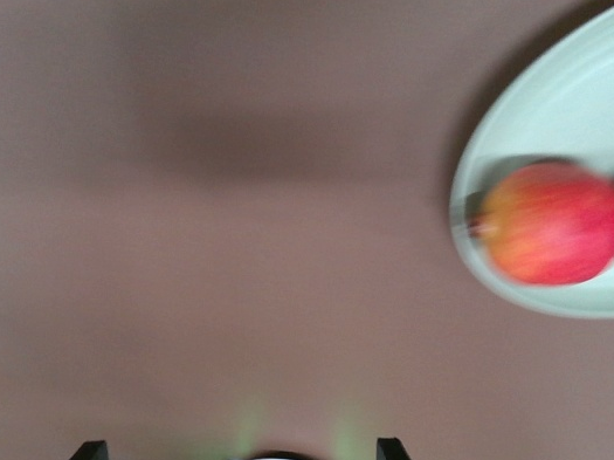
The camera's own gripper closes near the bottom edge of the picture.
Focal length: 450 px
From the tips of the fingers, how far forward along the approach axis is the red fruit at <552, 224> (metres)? 0.099
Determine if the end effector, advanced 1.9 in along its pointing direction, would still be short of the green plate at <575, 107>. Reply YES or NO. YES
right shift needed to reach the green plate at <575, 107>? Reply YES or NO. YES
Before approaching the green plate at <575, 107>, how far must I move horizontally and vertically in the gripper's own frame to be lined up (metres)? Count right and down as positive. (0.190, -0.150)
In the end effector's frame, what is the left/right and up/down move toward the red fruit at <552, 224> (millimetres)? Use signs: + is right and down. (170, -81)
